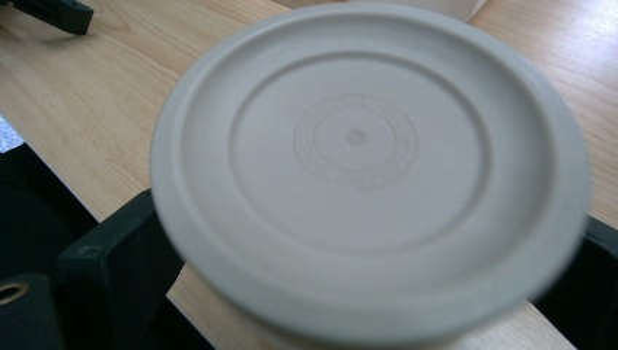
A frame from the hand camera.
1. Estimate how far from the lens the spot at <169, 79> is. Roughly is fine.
approx. 8 inches
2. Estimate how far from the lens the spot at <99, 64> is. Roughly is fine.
approx. 8 inches
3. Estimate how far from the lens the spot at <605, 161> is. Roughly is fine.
approx. 6 inches
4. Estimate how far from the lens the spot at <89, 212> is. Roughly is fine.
approx. 6 inches
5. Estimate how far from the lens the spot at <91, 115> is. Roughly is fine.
approx. 7 inches
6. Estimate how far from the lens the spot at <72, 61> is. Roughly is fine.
approx. 9 inches
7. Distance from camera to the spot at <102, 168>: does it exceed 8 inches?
no
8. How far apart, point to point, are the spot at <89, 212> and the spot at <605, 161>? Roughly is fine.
approx. 10 inches
